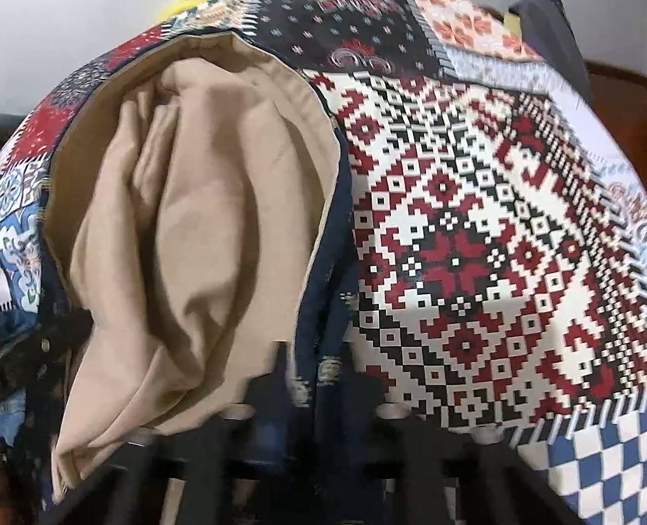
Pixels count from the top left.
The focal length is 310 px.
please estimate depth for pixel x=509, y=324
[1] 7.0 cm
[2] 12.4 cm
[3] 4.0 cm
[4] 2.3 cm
[2] 12.4 cm

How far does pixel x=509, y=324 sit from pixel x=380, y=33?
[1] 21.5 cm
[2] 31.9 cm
[1] 21.5 cm

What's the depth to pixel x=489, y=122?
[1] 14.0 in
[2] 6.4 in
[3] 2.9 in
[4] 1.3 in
[2] 6.4 in

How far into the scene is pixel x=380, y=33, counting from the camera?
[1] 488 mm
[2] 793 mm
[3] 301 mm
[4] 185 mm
[4] 185 mm

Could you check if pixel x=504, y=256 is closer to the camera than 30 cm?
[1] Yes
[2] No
[1] Yes

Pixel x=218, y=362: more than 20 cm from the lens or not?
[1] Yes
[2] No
[2] No

